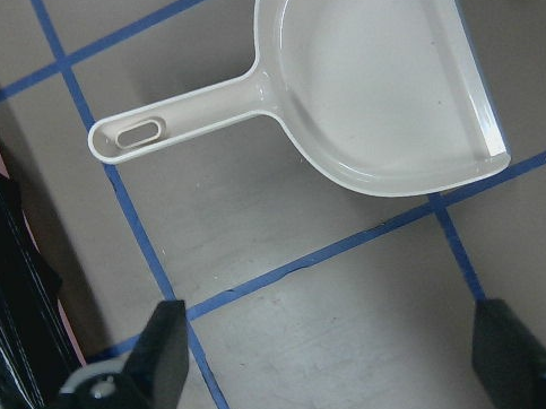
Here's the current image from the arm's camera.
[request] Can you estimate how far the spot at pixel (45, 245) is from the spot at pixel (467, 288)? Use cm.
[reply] 36.1 cm
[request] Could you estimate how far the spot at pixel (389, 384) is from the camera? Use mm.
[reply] 451 mm
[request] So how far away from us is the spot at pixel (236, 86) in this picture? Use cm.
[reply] 36.7 cm
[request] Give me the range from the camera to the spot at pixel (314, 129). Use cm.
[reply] 42.9 cm
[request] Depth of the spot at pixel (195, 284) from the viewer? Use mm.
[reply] 459 mm
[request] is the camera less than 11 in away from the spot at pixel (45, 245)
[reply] no
